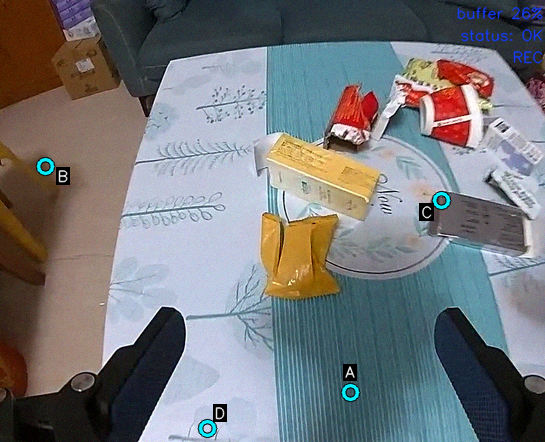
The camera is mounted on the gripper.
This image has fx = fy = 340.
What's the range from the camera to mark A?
268 mm
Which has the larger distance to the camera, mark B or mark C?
mark B
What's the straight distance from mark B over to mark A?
1764 mm
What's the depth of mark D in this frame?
261 mm
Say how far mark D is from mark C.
327 mm
